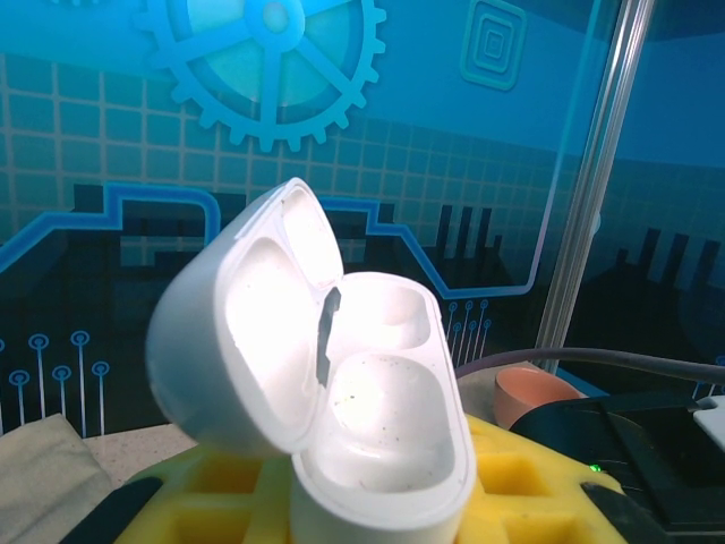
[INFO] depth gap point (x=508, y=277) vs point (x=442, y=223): 11.0 cm.
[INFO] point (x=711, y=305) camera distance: 66.3 cm.
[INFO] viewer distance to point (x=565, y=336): 87.6 cm.
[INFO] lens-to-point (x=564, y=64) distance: 72.6 cm.
